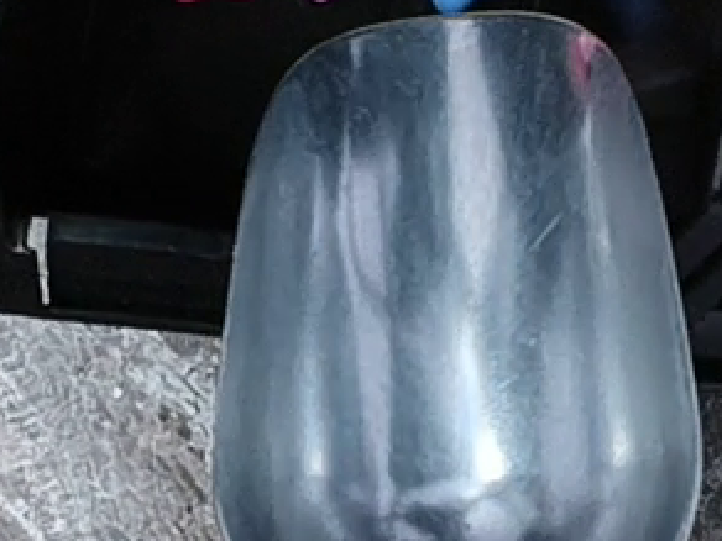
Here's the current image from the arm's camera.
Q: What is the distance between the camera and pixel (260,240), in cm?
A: From the viewpoint of this photo, pixel (260,240) is 11.4 cm away.
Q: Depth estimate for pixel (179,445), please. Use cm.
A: Along the camera's viewing axis, pixel (179,445) is 22.3 cm out.
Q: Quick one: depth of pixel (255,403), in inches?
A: Looking through the camera, pixel (255,403) is about 4.0 in away.
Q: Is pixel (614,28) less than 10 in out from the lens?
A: yep
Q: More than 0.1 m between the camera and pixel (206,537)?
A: yep
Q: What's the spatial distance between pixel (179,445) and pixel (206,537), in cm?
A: distance from pixel (179,445) to pixel (206,537) is roughly 2.8 cm
